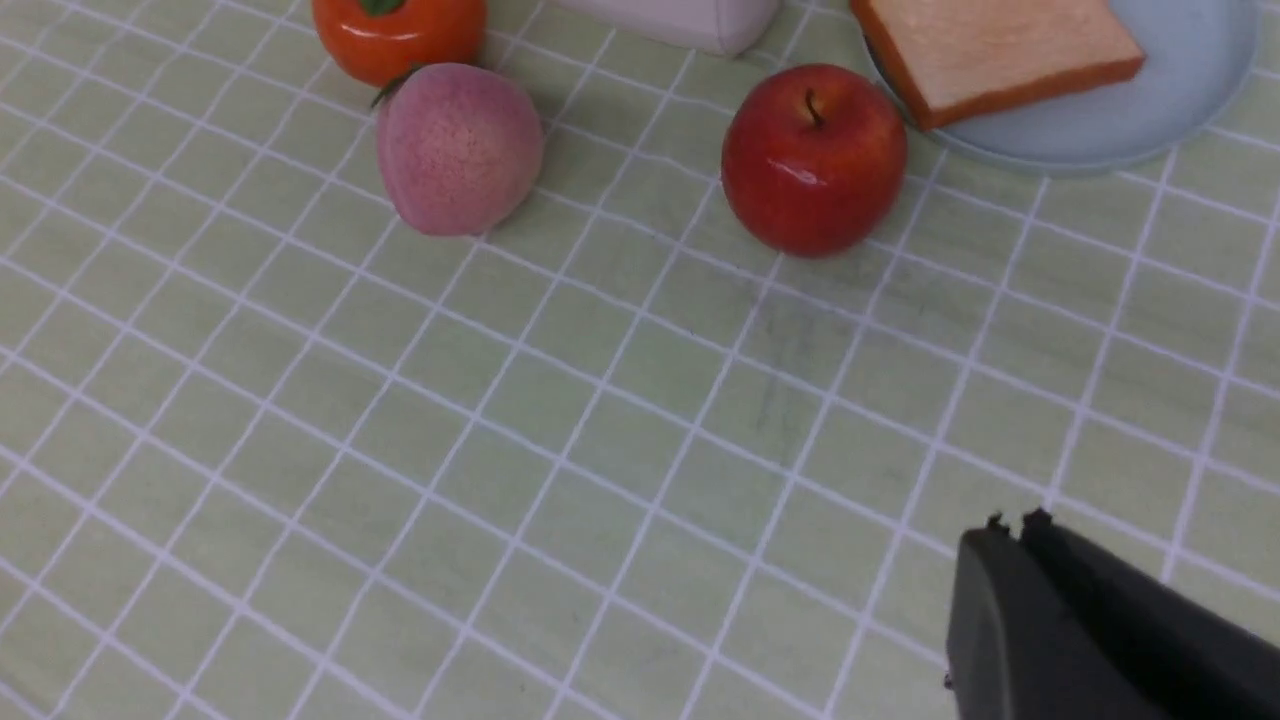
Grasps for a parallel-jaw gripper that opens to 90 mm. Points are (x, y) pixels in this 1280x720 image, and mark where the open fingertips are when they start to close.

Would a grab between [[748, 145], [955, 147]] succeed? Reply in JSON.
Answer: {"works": false, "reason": "finger_hits_object"}

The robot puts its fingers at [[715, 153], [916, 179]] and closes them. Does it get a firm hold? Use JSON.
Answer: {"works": true}

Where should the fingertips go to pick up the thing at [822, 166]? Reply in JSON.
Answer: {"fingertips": [[712, 168], [918, 166]]}

